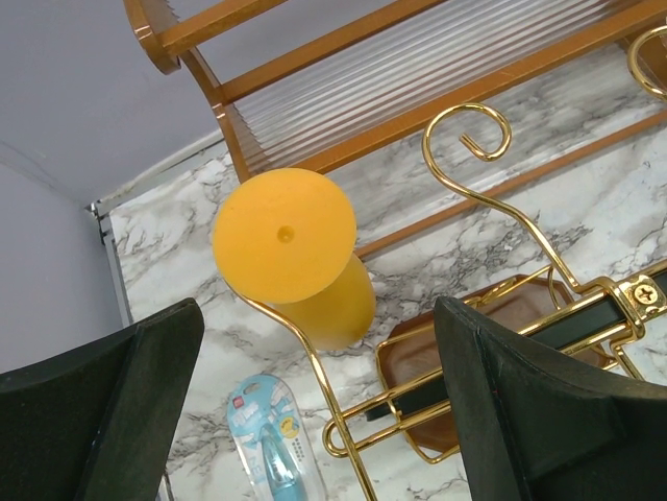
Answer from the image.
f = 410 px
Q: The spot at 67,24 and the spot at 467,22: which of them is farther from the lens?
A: spot at 467,22
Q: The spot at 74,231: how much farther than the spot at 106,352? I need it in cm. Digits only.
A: 48
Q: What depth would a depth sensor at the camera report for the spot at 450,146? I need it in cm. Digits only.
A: 52
